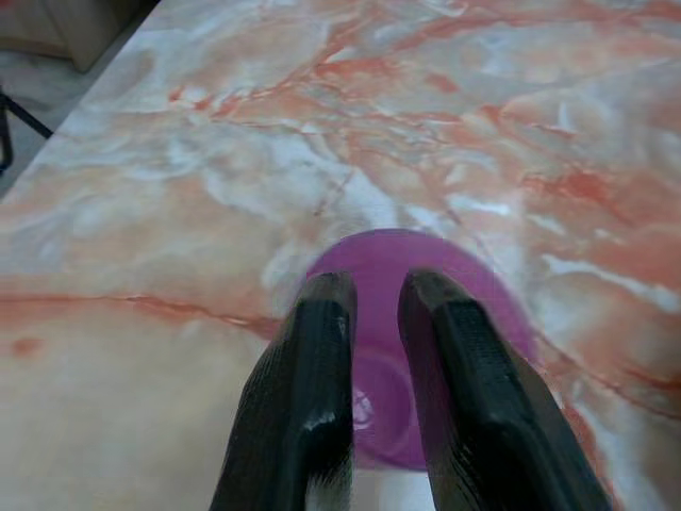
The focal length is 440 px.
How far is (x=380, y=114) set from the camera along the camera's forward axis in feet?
1.000

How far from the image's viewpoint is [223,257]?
0.779 feet

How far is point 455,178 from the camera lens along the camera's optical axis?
0.898ft

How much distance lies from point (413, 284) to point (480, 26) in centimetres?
36.3

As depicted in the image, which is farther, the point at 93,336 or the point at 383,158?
the point at 383,158

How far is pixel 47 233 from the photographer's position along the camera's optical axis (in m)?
0.243

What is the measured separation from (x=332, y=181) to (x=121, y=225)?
126 millimetres

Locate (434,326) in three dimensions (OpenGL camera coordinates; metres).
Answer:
(0.015, -0.012, -0.073)

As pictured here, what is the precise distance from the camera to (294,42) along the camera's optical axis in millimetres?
351

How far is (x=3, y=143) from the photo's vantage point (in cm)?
95.1

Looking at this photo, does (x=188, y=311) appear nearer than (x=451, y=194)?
Yes

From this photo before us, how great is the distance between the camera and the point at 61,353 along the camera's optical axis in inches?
8.09

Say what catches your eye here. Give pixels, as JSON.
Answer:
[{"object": "cup", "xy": [479, 289]}]

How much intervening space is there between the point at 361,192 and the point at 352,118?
0.068 meters

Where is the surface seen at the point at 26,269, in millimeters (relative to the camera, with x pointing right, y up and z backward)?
(-170, -8, -230)

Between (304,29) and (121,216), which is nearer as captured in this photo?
(121,216)

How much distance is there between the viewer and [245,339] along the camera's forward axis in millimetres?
212

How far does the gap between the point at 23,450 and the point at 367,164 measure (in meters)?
0.228
